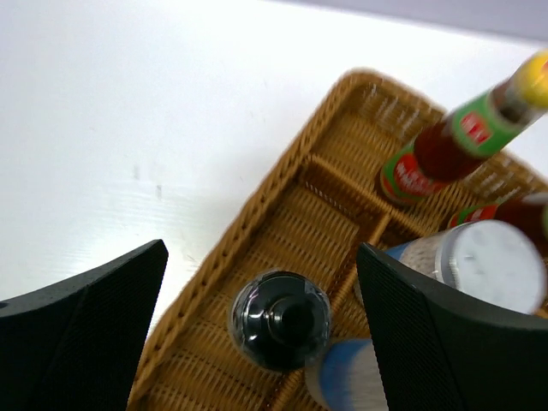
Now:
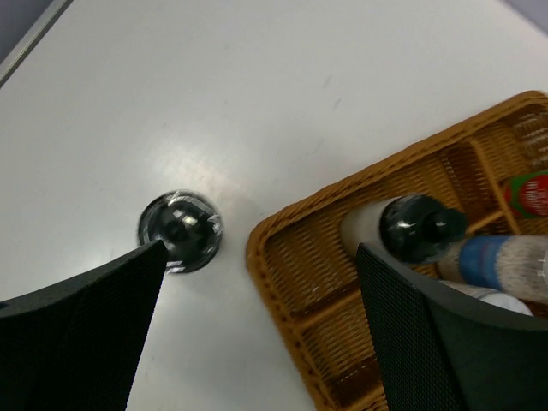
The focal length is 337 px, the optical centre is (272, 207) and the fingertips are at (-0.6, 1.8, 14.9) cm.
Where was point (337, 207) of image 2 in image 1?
[214, 306]
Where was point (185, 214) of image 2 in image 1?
out of view
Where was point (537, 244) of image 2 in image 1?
[430, 247]
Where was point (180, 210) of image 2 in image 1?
out of view
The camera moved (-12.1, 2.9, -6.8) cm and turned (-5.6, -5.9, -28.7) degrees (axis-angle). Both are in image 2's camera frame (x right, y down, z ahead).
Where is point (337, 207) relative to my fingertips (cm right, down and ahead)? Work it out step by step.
Same point in image 1: (214, 306)
Lens distortion: small
With the camera's turn undone = (214, 306) rotated by (5.6, 5.9, 28.7) degrees = (218, 241)
Parallax in x = 218 − 337 = -119 px
Pixels from centre = 218 − 272 = -54 px
Depth = (focal length × move right − pixels from centre × move ahead) ÷ parallax = (337 × (-12.1) − (-54) × (-6.8)) ÷ (-119) = (-4077.7 − 367.2) ÷ (-119) = -4444.9 ÷ (-119) = 37.4 cm
Right of the camera = (x − centre x) × depth ÷ focal length = (337 − 272) × 37.4 ÷ 337 = 7.2 cm
Down from the camera = (y − centre y) × depth ÷ focal length = (207 − 207) × 37.4 ÷ 337 = 0.0 cm
From the fingertips = (right, down, depth) − fingertips = (7.2, 0.0, 37.4) − (-0.6, 1.8, 14.9) = (7.8, -1.8, 22.5) cm
Would closing now pinch that exact spot? no
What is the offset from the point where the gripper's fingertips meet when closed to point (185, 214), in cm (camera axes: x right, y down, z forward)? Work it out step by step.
Same point in image 1: out of view, so can't triangulate
Depth ≈ 24.0 cm
Right of the camera = (x − centre x) × depth ÷ focal length = (185 − 272) × 24.0 ÷ 337 = -6.2 cm
Down from the camera = (y − centre y) × depth ÷ focal length = (214 − 207) × 24.0 ÷ 337 = 0.5 cm
From the fingertips = (right, down, depth) − fingertips = (-6.2, 0.5, 24.0) − (-0.6, 1.8, 14.9) = (-5.6, -1.3, 9.1) cm
Would closing now pinch that exact spot? no
